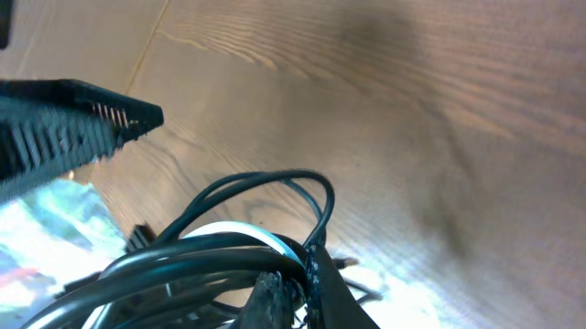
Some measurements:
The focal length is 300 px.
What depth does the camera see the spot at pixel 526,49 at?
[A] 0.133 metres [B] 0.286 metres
[B]
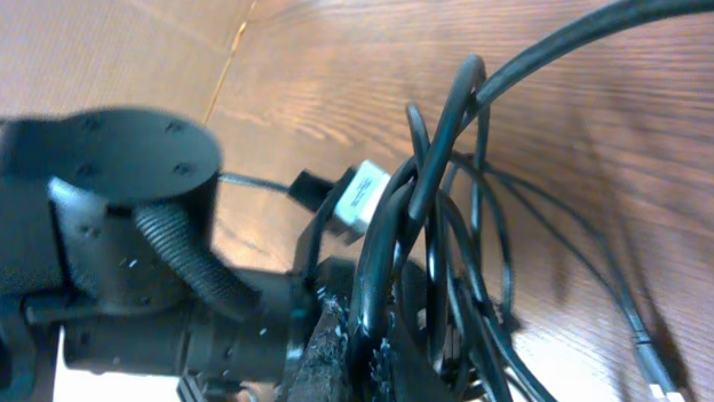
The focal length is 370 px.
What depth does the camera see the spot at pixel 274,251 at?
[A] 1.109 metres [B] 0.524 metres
[B]
